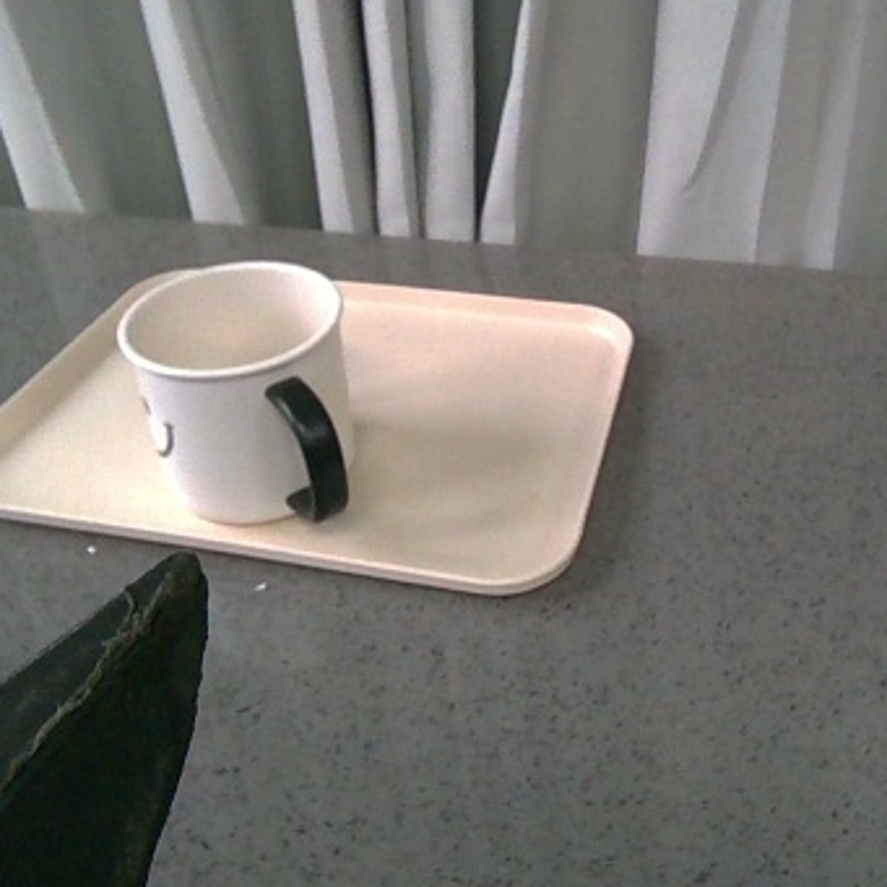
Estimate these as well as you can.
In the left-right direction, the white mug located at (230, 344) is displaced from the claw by 16 cm to the left.
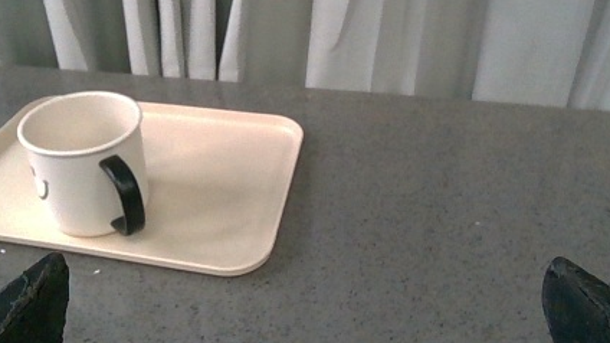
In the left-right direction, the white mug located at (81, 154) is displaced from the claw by 14 cm to the left.
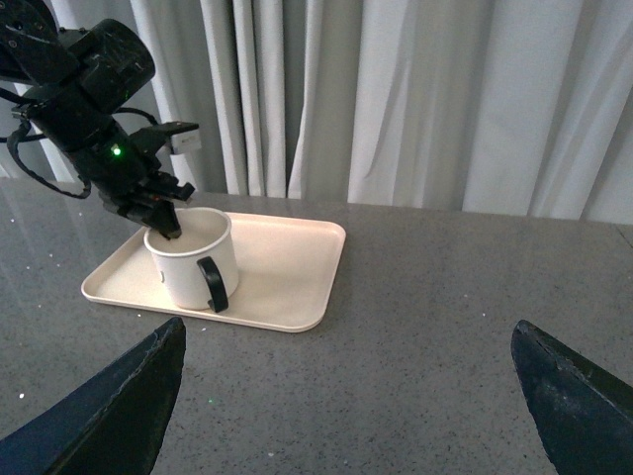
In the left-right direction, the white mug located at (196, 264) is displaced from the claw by 14 cm to the left.
